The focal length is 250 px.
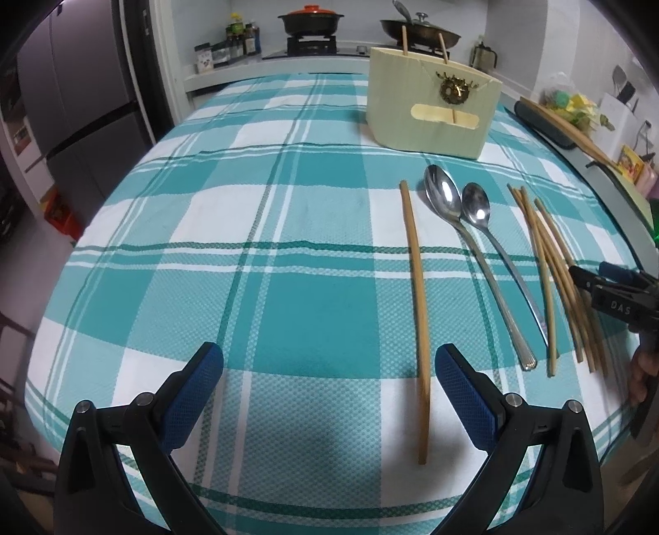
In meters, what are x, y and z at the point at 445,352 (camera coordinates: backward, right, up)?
(-0.100, 0.052, -0.035)

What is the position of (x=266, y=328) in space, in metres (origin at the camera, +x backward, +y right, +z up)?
(-0.149, -0.037, -0.034)

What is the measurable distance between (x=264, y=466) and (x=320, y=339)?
8.1 centimetres

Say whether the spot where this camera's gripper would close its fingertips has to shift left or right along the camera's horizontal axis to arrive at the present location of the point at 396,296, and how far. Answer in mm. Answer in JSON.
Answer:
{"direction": "right", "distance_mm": 46}

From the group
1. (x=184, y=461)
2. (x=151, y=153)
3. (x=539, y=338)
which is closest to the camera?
(x=184, y=461)

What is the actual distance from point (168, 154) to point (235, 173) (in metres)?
0.163

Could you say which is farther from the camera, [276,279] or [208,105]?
[208,105]

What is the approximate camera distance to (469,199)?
0.658 feet

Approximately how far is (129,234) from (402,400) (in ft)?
0.921

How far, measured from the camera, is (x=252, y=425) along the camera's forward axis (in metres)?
0.114

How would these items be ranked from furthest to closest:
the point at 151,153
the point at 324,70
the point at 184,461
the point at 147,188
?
the point at 324,70, the point at 151,153, the point at 147,188, the point at 184,461

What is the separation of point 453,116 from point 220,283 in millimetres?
307

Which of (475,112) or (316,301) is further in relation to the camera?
(475,112)

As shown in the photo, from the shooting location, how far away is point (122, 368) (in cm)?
12.5

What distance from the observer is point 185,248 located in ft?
0.619

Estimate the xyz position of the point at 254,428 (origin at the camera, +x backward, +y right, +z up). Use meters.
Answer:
(-0.113, -0.039, -0.083)

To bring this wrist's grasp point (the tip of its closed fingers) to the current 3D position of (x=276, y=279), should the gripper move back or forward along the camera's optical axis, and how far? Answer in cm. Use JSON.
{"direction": "forward", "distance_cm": 4.0}

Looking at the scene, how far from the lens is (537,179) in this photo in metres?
0.276

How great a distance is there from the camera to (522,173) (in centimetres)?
27.9

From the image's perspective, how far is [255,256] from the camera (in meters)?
0.183

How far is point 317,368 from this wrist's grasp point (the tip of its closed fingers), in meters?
0.020

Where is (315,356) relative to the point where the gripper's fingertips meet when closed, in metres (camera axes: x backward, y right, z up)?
(-0.009, -0.007, -0.013)

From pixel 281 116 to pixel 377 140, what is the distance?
0.175 metres

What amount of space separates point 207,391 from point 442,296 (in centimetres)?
15.2

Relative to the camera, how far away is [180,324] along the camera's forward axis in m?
0.149

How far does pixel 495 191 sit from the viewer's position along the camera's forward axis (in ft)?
0.794

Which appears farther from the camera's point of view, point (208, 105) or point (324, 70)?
point (324, 70)
